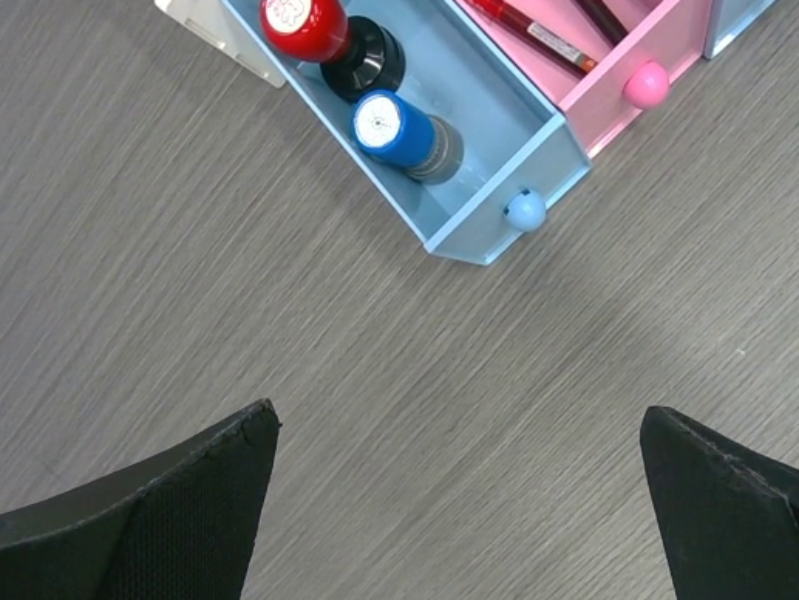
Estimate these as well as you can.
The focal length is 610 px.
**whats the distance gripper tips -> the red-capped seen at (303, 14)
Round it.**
About 0.20 m.

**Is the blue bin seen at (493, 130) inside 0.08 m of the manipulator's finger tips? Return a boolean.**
False

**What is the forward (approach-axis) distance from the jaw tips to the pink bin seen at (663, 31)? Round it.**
About 0.16 m.

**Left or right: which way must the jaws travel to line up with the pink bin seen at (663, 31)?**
Right.

